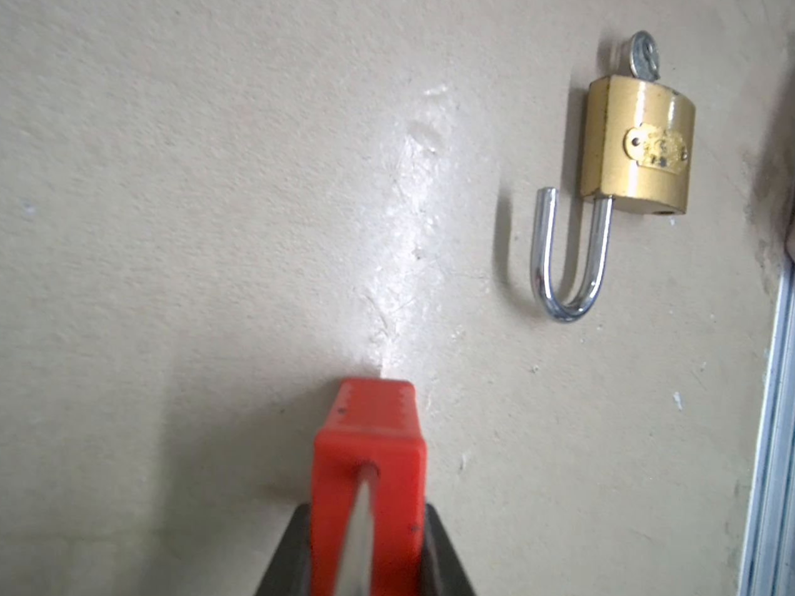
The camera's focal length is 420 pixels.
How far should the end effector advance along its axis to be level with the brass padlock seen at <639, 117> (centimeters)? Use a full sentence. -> The brass padlock seen at <639, 117> lies ahead of the gripper tips, along the gripper axis, by 9.5 cm.
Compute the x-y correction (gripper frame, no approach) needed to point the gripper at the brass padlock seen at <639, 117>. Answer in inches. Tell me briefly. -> Move the gripper 3.9 in right and 2.8 in up.
